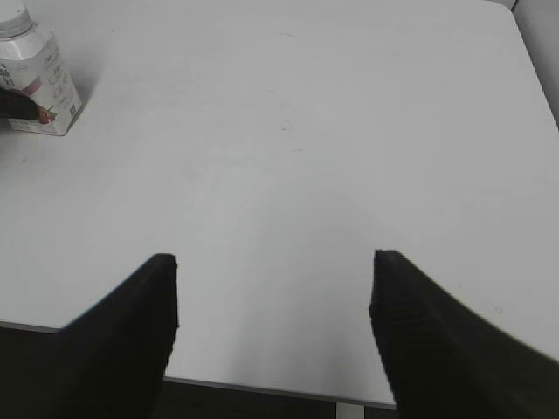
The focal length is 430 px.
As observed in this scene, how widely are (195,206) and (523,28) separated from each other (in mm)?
573

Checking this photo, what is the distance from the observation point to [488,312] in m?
0.356

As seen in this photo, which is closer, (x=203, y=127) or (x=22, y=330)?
(x=22, y=330)

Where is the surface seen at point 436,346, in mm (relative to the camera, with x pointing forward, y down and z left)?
(80, 29, -29)

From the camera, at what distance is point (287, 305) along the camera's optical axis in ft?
1.145

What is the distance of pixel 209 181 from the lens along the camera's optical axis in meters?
0.420

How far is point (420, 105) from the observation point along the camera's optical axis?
1.658 feet

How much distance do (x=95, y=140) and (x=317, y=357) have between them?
0.304m

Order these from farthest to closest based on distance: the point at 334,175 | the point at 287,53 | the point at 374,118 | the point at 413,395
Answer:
1. the point at 287,53
2. the point at 374,118
3. the point at 334,175
4. the point at 413,395

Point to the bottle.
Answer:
(38, 83)

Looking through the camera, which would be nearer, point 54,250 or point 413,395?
point 413,395

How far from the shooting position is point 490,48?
582 mm

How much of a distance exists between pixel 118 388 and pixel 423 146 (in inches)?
17.20

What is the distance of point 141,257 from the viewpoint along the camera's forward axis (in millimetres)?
366

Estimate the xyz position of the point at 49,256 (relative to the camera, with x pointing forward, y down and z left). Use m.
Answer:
(0.362, 0.053, 0.195)

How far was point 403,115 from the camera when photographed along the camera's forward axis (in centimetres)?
49.3

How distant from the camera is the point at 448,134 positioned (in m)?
0.478

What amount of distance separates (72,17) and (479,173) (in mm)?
536
